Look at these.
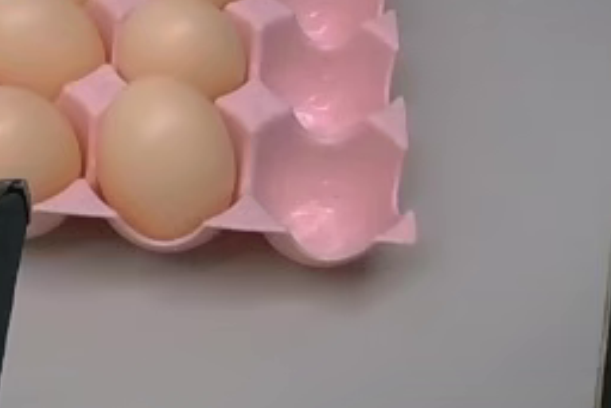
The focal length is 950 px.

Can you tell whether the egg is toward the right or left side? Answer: left
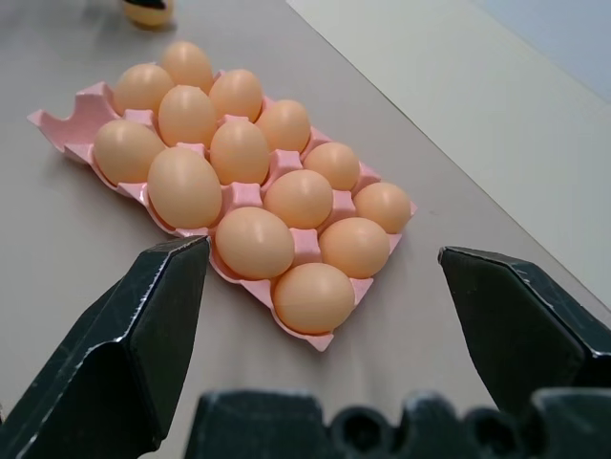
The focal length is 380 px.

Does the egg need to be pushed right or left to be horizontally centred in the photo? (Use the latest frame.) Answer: right
